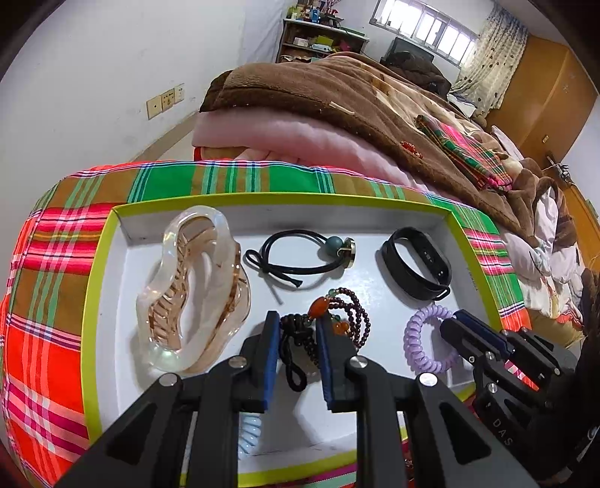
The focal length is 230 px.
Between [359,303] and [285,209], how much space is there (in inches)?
3.02

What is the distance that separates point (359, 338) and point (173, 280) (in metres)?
0.106

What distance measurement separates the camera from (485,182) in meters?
0.404

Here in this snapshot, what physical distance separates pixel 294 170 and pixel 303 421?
190 millimetres

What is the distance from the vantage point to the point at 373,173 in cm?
31.5

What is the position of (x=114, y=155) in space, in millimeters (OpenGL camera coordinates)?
(-691, 391, -606)

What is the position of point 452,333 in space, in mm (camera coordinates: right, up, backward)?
(113, -54, -132)

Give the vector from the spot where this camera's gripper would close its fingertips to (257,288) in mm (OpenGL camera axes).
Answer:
(-23, 16, -8)

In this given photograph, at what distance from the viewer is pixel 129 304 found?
0.375 feet

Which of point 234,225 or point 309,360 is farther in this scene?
point 234,225

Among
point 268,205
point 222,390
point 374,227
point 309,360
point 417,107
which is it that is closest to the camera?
point 222,390

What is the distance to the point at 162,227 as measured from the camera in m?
0.135

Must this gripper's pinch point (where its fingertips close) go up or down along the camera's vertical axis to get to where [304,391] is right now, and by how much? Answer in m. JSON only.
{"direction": "down", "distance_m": 0.039}

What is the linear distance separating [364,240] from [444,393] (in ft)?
0.441

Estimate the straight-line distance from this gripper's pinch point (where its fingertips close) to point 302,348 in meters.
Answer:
0.018

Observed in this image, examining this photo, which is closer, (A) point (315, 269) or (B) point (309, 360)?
(B) point (309, 360)

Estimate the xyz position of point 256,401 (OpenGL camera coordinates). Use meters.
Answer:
(-0.013, -0.045, -0.063)

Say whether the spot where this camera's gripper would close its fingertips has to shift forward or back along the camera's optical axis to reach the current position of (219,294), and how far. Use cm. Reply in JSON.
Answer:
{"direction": "back", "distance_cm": 3.9}

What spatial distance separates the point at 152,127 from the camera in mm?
737

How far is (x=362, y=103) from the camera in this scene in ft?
1.114

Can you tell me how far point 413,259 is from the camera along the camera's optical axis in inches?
7.01

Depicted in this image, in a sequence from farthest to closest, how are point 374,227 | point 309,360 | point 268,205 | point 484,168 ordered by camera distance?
point 484,168 > point 374,227 > point 268,205 > point 309,360

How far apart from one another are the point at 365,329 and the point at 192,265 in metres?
0.115

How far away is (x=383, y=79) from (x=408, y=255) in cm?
89.5

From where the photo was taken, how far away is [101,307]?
0.302ft

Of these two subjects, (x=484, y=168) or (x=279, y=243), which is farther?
(x=484, y=168)

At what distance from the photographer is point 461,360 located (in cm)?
13.8
